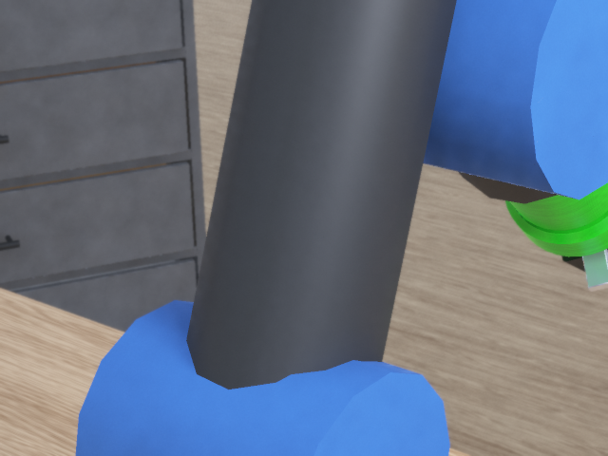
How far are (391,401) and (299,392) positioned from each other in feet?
0.122

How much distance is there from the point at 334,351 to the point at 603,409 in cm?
199.6

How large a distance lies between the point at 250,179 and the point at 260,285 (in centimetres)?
4.0

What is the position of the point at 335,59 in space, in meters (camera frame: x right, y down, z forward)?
(0.012, -0.062, 0.555)

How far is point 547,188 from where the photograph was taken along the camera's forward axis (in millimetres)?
596

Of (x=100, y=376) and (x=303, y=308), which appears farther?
(x=100, y=376)

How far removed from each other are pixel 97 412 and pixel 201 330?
0.055 m

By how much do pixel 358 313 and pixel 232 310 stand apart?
0.157 ft

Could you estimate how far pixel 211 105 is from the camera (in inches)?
162.11

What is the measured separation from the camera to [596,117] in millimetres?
610

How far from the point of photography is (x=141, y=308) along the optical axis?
2.310 metres

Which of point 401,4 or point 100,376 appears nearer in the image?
point 401,4

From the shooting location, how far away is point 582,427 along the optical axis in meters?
2.437

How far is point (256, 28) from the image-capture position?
1.891ft

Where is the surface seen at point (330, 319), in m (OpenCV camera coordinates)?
(0.010, 0.034, 0.567)

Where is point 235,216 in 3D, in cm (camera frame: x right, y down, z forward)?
(-2.6, -0.5, 57.4)

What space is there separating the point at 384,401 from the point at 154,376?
0.091m

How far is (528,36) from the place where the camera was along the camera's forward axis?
22.27 inches

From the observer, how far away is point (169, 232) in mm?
2285

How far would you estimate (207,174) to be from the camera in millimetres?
3607
